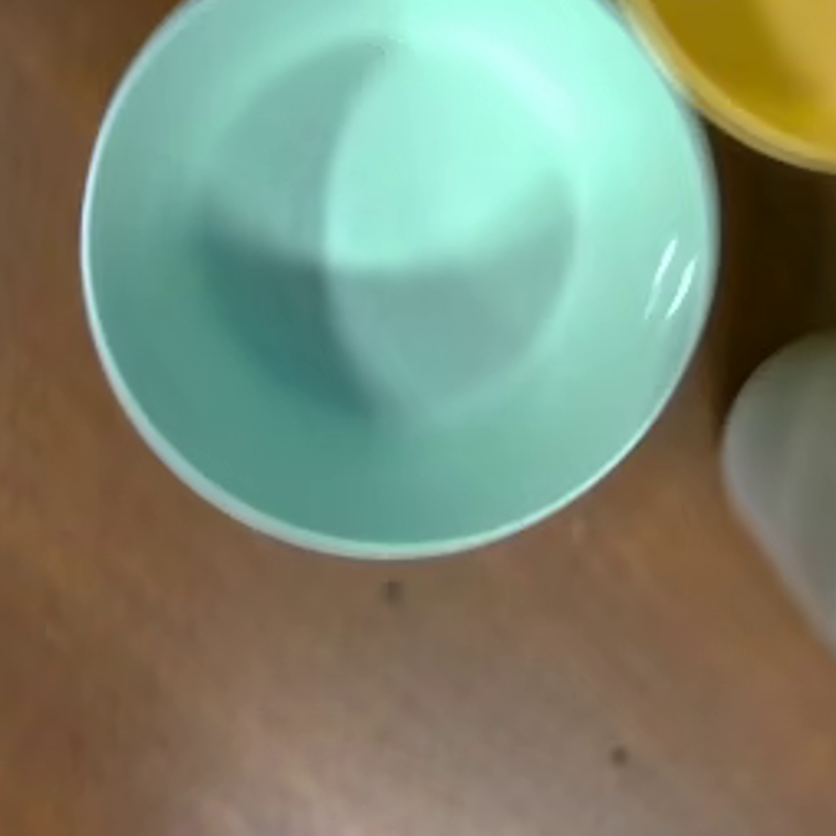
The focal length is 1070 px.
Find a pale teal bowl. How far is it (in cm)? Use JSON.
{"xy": [396, 225], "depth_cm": 24.8}
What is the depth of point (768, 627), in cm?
27.9
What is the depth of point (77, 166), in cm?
23.8
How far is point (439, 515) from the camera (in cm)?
22.1
